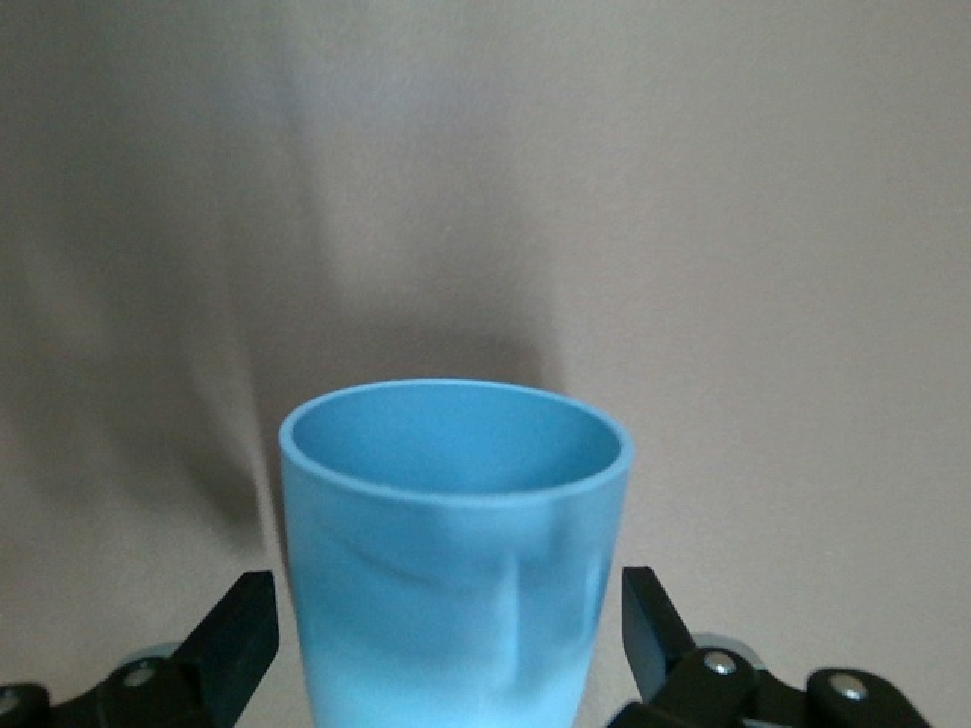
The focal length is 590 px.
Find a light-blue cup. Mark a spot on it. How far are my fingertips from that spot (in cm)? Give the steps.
Where the fingertips would meet: at (450, 580), depth: about 16.4 cm
Light-blue cup: at (452, 504), depth: about 10.9 cm
Forward = object depth - fingertip depth = 10.9 - 16.4 = -5.5 cm
Right of the fingertips: about 0.4 cm
Down from the fingertips: about -3.4 cm
Distance = sqrt(forward^2 + right^2 + down^2) = sqrt((-5.5)^2 + 0.4^2 + (-3.4)^2) = 6.5 cm
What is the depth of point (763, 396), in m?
0.196
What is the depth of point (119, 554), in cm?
16.5
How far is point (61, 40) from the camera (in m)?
0.144
